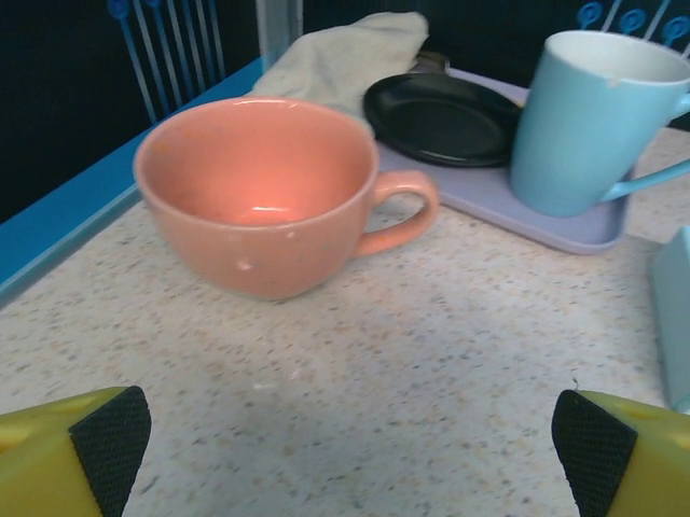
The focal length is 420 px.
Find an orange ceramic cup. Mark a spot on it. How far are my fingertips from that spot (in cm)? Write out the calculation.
Where the fingertips would meet: pixel (350, 412), depth ≈ 9.3 cm
Orange ceramic cup: pixel (260, 190), depth ≈ 25.6 cm
Ahead = object depth − fingertip depth = 25.6 − 9.3 = 16.3 cm
Right of the fingertips ≈ -5.3 cm
Down from the fingertips ≈ -7.6 cm
Total distance = √(ahead² + right² + down²) = √(16.3² + (-5.3)² + (-7.6)²) = 18.7 cm
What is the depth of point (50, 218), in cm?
28.6
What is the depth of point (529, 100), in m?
0.272
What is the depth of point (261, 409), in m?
0.194
